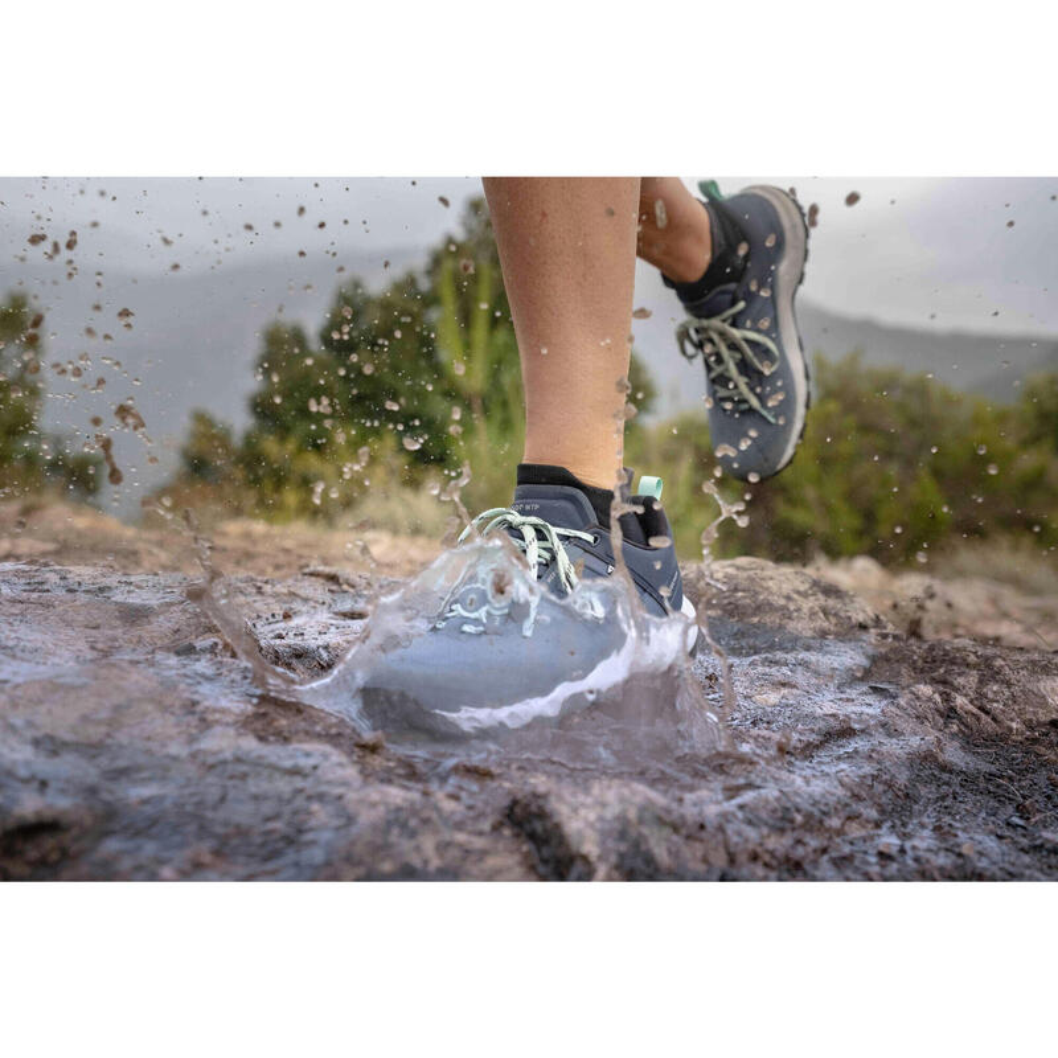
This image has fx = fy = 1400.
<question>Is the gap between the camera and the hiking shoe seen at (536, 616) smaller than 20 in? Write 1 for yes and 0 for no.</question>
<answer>0</answer>
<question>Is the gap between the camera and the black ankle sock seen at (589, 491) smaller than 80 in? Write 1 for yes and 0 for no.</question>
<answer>1</answer>
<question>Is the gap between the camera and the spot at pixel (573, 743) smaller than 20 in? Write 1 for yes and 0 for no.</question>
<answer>0</answer>
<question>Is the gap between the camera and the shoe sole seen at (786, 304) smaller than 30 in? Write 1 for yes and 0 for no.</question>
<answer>0</answer>
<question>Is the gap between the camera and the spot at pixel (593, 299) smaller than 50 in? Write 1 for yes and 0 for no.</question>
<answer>1</answer>
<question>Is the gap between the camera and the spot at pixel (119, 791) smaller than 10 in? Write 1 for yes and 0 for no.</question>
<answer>0</answer>
